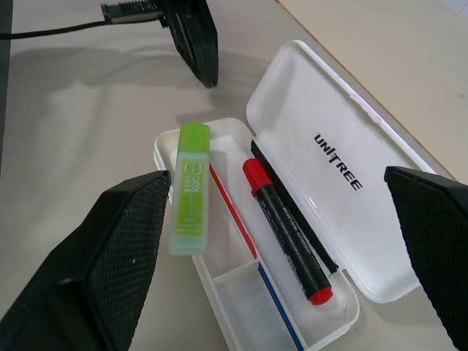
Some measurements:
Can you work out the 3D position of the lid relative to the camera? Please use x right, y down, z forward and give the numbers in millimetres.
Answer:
(54, -10, 237)
